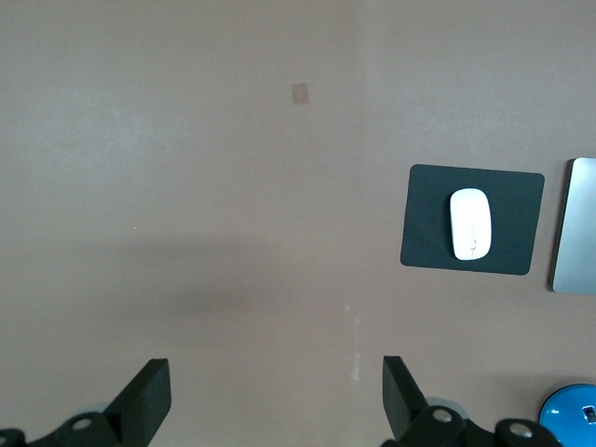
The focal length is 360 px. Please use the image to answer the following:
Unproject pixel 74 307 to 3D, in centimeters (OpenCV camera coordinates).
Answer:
(-39.4, 14.0, 62.4)

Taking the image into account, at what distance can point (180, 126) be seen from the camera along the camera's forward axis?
56.8 cm

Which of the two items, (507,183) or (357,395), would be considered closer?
(507,183)

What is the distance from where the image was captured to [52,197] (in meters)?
0.596

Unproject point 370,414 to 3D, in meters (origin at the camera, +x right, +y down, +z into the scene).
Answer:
(0.121, 0.327, 0.627)

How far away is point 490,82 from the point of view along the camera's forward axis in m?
0.535

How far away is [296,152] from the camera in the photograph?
56.5 centimetres

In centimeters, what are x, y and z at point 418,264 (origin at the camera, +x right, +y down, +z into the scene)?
(19.0, 5.9, 58.2)

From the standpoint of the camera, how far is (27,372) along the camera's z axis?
0.648 metres

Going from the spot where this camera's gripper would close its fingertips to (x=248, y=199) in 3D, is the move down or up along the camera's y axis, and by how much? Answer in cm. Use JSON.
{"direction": "up", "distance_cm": 10.7}

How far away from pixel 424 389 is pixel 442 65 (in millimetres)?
525

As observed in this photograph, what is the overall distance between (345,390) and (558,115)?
55.2 centimetres

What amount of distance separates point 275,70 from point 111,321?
0.504m

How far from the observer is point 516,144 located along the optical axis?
547 millimetres

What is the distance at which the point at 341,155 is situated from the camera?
0.563 metres

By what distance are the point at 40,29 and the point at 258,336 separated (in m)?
0.596

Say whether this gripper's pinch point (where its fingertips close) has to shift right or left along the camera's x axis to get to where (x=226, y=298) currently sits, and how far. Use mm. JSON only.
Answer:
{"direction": "left", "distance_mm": 114}

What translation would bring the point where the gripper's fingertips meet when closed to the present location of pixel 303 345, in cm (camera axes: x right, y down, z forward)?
(1.4, 13.7, 44.8)

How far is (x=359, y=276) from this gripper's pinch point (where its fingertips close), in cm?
43.9

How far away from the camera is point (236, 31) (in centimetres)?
54.2

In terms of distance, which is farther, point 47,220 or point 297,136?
point 47,220

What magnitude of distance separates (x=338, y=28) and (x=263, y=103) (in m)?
0.157

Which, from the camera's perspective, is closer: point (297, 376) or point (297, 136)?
point (297, 136)

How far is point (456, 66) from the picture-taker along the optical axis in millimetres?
534

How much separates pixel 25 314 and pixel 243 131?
1.649 ft
